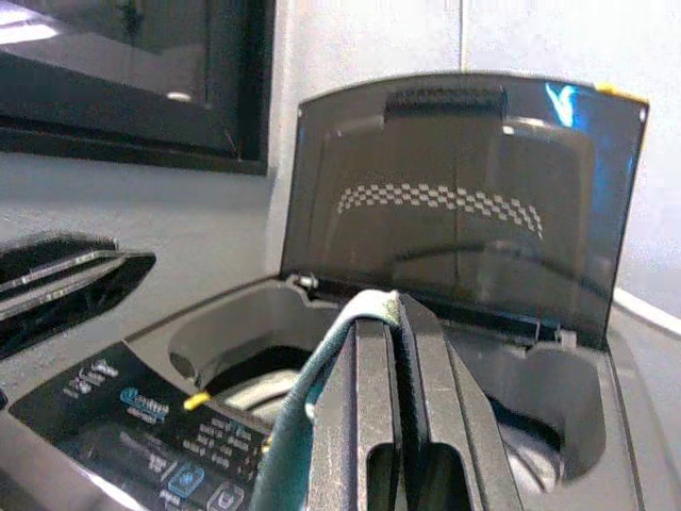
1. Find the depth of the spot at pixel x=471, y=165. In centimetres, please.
about 51.8cm
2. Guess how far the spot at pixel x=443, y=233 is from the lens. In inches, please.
about 21.3in
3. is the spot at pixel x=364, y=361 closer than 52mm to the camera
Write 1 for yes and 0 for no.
0
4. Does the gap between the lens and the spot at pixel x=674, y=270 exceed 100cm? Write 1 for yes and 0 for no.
0
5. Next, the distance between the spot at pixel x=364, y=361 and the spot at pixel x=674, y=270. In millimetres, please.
about 664mm
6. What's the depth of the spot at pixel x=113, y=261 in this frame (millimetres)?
about 188mm
